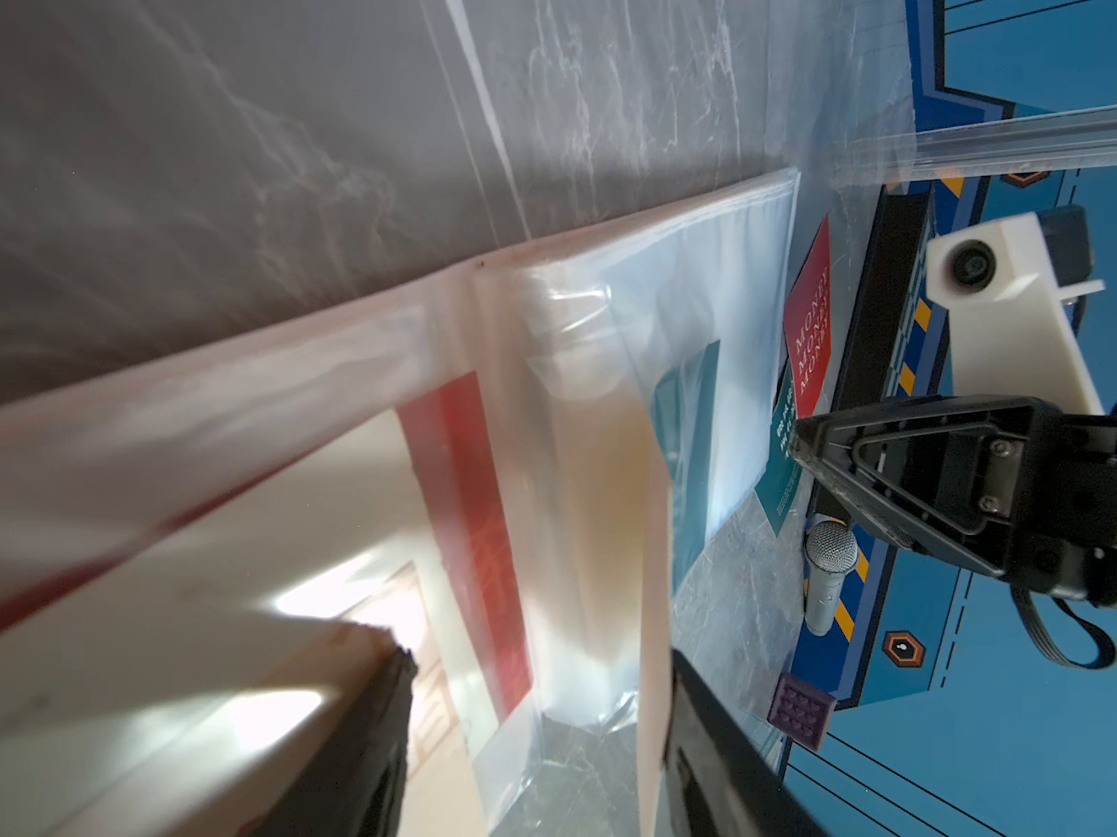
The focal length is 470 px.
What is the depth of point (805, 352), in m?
0.35
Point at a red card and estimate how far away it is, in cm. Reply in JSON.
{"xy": [811, 294], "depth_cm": 33.5}
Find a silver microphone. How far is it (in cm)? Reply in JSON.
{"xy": [829, 542], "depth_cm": 47.5}
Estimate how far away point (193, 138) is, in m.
0.07
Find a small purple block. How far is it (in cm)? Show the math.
Location: (801, 707)
Edge pixels: (787, 734), (814, 687)
Size in the image = √((814 − 787)² + (734 − 687)²) = 54 px
True size ≈ 6.0 cm
Distance = focal length × true size ÷ size in the image = 470 × 6.0 ÷ 54 = 52.2 cm
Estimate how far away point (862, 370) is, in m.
0.46
